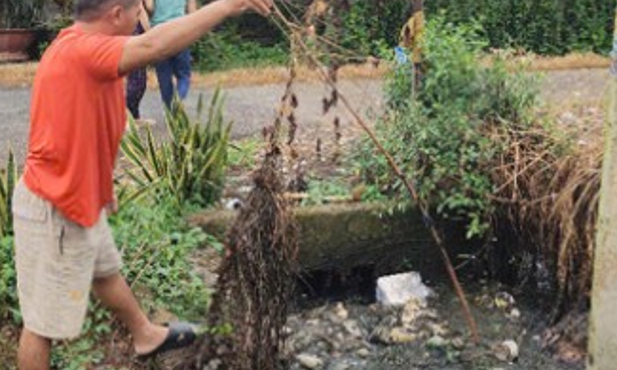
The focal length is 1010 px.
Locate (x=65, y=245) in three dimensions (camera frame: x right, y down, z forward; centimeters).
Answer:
(-82, 20, 342)

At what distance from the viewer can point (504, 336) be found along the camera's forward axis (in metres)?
5.19

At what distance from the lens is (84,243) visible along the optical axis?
3455 mm

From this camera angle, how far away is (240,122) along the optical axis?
9123 millimetres

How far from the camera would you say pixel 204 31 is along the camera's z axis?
3036 mm

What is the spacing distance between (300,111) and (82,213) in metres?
6.04

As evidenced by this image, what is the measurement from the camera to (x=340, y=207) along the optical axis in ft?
18.2

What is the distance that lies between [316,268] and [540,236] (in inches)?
48.8

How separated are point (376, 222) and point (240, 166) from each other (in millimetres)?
1390

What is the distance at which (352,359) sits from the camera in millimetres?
4957

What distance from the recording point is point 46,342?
3446 mm

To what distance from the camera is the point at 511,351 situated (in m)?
4.99

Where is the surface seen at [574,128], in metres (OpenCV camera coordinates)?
(1.50, -0.32, 5.70)

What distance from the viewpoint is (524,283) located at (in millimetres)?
5651

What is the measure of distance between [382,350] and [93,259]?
199 centimetres

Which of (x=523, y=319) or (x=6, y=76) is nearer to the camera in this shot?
(x=523, y=319)

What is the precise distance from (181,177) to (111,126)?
2.03m

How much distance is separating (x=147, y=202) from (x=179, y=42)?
2352mm

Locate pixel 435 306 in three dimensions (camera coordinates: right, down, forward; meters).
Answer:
(0.70, 0.67, 5.54)

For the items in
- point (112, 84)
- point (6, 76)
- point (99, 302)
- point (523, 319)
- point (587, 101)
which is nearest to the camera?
point (112, 84)

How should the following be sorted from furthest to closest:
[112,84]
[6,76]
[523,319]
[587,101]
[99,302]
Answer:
1. [6,76]
2. [587,101]
3. [523,319]
4. [99,302]
5. [112,84]

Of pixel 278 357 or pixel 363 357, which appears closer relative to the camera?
pixel 278 357

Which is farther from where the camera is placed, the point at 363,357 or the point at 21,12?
the point at 21,12
